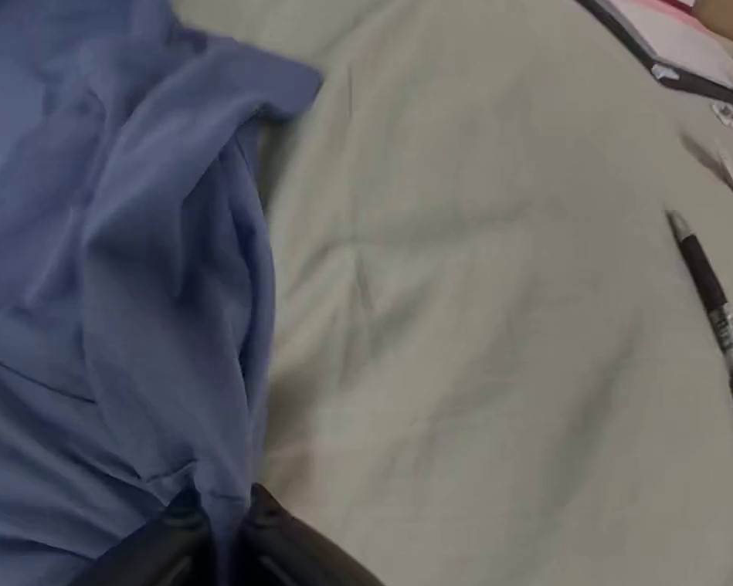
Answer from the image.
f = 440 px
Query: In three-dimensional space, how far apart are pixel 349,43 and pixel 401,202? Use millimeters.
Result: 109 mm
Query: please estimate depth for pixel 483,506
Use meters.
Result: 0.153 m
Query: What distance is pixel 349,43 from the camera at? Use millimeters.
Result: 224 mm
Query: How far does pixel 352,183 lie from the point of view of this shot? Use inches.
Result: 7.3 in
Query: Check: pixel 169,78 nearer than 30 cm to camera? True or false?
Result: True
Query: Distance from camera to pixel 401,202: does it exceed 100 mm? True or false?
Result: True
